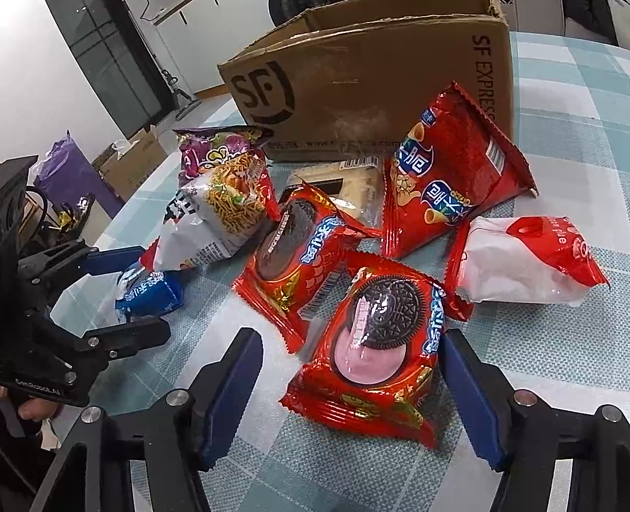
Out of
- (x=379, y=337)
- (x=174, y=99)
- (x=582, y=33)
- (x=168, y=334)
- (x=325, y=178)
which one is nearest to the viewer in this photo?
(x=379, y=337)

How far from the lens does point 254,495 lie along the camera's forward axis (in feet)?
0.374

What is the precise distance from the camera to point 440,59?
5.29 inches

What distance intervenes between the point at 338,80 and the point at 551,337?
18.2cm

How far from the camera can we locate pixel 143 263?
0.692ft

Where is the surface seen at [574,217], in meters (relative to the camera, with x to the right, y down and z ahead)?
(0.144, -0.022, 0.135)

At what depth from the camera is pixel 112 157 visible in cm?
130.0

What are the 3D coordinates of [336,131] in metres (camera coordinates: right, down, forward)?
(0.014, -0.087, 0.213)

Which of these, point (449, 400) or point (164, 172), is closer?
point (449, 400)

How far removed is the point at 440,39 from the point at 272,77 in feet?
0.380

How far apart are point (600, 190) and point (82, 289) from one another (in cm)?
47.2

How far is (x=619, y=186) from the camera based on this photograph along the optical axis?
13.1 cm

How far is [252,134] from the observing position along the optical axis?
24.0 cm

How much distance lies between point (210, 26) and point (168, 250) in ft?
7.558

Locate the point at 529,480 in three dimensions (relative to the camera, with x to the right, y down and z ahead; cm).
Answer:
(4.1, 4.6, 4.1)

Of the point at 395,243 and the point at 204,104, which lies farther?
the point at 204,104

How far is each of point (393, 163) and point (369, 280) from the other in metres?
0.077

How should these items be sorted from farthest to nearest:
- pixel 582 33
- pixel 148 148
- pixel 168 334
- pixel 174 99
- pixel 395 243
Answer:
pixel 174 99
pixel 148 148
pixel 582 33
pixel 168 334
pixel 395 243

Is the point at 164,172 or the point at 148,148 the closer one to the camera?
the point at 164,172

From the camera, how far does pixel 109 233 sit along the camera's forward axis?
1.133ft

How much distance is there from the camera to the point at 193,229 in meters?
0.181

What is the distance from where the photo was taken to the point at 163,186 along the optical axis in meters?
0.356

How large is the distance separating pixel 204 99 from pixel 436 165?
280.0 cm
